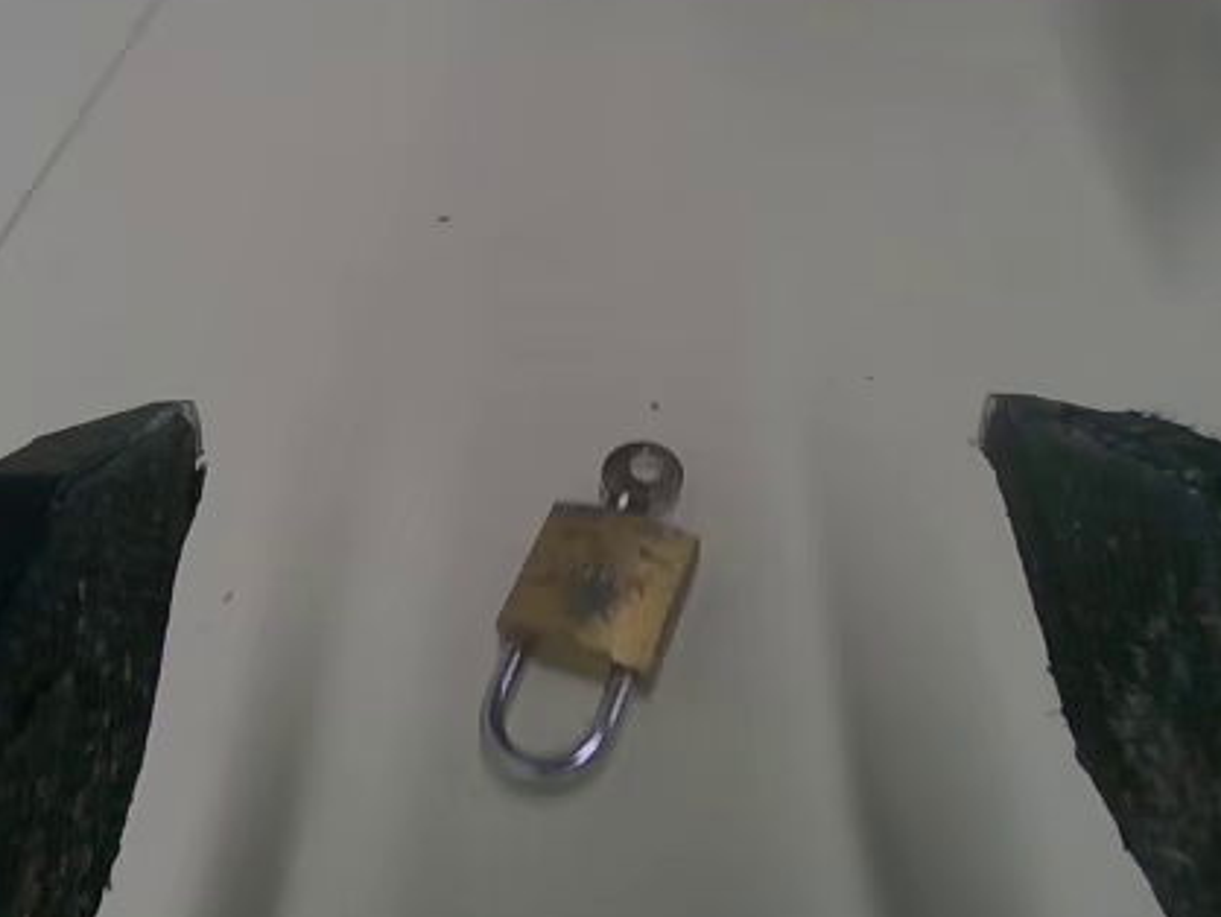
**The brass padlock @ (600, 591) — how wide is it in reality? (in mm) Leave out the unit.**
24

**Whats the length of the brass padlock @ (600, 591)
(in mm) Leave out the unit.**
57

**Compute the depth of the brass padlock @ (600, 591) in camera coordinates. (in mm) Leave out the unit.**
167

